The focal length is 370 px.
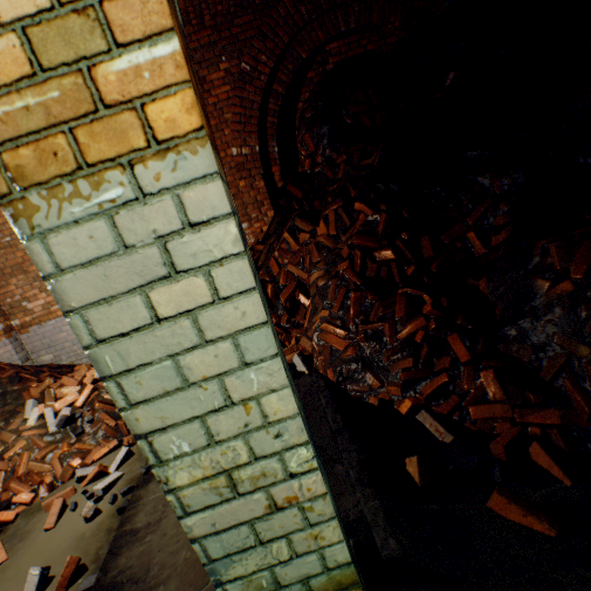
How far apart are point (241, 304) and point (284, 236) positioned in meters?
4.30

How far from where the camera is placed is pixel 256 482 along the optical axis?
3.43 ft

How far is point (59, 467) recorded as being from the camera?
439cm

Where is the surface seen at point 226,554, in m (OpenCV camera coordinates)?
(-0.21, 0.77, 1.09)

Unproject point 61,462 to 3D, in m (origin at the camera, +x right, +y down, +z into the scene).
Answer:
(-2.84, 2.03, 4.44)

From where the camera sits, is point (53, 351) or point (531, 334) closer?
point (531, 334)

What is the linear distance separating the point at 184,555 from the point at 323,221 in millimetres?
3678

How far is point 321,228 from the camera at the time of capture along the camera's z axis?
15.5 ft

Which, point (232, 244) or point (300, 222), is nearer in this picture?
point (232, 244)

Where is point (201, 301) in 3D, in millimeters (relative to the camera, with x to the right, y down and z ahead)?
(-229, 15, 913)

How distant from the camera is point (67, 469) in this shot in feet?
14.2

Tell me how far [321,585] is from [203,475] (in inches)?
21.9

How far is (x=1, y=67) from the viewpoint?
29.5 inches

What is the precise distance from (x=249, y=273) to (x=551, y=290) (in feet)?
8.76

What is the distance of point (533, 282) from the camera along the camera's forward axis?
115 inches

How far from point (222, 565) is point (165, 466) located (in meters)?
0.38

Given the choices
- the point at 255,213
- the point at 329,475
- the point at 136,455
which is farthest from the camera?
the point at 255,213

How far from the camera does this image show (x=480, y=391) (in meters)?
2.75

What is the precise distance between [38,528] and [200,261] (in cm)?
433

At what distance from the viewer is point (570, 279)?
2.61m

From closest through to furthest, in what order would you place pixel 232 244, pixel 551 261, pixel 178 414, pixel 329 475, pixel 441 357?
pixel 232 244 → pixel 178 414 → pixel 329 475 → pixel 551 261 → pixel 441 357

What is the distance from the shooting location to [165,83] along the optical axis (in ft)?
2.61

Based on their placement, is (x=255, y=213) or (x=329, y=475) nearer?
(x=329, y=475)
